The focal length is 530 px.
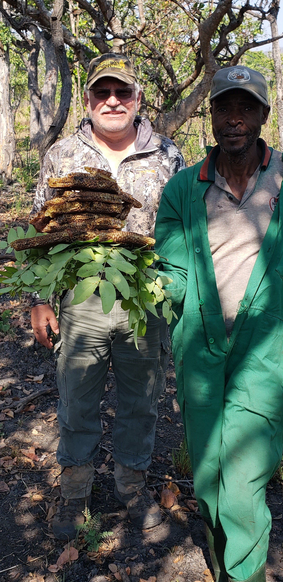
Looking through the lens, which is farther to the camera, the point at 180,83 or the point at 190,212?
the point at 180,83

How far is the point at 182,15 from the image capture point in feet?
33.4

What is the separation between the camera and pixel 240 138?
2.04 m

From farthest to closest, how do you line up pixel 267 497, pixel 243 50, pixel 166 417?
pixel 243 50 > pixel 166 417 > pixel 267 497

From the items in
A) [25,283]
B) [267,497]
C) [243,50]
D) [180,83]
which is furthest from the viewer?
[180,83]

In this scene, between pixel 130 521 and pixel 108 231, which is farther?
pixel 130 521

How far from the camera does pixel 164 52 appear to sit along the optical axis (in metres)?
8.54

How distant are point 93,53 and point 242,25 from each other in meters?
5.40

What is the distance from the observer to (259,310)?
203 cm

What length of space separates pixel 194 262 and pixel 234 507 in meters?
0.94

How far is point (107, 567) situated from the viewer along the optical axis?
2.80 metres

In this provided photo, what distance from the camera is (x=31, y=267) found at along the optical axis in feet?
6.74

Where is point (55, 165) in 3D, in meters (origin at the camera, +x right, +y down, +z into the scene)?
(-0.45, -0.66, 2.76)

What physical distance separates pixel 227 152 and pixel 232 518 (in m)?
1.40

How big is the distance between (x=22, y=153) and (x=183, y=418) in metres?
16.5

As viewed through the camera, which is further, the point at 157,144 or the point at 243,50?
the point at 243,50

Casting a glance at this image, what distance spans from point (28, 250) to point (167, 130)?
5365 mm

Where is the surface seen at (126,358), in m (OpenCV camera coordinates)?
(-0.08, 0.34, 2.70)

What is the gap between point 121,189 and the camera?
2.54 meters

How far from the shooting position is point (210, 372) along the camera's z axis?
2.11 meters

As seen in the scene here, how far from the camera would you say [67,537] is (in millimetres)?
2933

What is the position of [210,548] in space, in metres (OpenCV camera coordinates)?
(0.31, 1.14, 2.43)

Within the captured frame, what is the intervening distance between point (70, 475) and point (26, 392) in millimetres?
1553
